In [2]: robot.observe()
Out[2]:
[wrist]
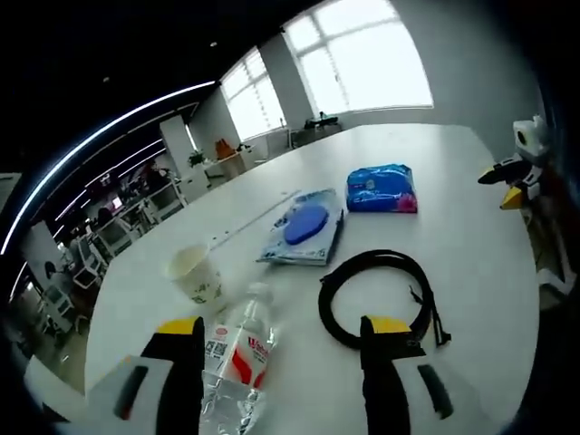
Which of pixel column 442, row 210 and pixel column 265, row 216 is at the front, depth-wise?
pixel column 442, row 210
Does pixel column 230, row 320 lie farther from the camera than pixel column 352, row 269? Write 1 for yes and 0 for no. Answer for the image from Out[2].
0
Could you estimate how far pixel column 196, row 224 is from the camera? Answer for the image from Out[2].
0.639 m
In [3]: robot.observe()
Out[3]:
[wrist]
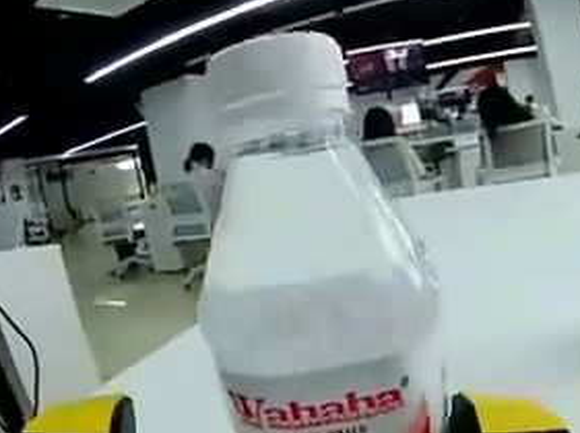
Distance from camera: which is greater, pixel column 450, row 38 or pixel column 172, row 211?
pixel column 450, row 38
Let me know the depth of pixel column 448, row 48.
5.015 m
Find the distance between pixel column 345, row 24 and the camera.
5.122 m
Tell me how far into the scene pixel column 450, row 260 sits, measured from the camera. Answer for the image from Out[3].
0.509 m
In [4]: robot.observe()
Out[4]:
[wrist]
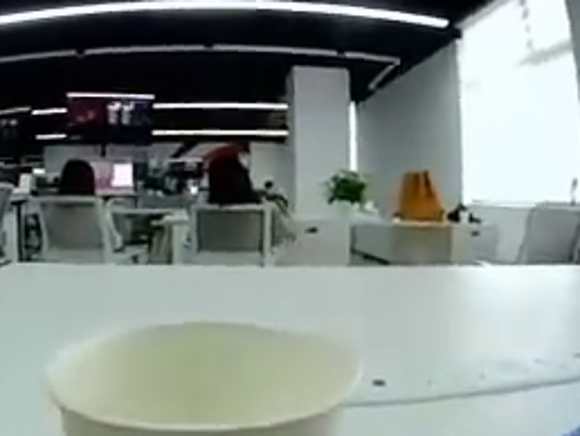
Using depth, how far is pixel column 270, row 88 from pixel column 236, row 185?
3.251 m
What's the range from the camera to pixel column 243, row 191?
2.752 m
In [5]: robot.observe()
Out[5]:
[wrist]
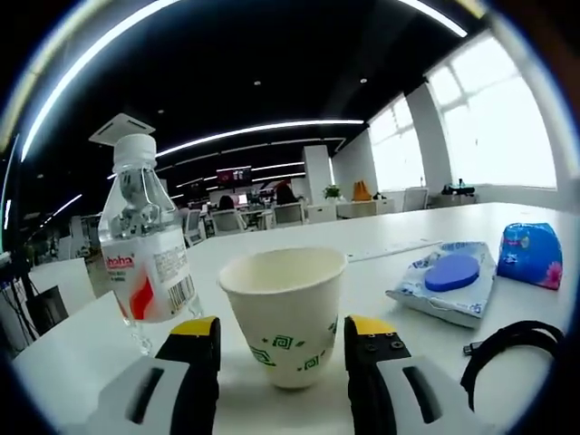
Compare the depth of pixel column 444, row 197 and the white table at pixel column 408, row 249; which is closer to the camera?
the white table at pixel column 408, row 249
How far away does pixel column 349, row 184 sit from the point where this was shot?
5.598 m
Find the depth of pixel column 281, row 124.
3.790 m
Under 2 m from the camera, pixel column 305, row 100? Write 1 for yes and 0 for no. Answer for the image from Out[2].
0
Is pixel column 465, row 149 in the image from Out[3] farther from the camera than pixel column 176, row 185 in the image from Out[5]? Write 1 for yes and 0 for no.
0
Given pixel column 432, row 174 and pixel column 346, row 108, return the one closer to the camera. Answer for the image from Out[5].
pixel column 432, row 174
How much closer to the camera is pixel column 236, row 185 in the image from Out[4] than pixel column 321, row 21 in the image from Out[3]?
2.331 m
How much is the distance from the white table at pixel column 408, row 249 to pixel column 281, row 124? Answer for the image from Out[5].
4.192 m
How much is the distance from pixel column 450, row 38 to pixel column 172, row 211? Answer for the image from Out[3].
3.952 m
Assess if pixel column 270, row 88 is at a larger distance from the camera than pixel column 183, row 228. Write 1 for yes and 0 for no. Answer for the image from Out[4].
1
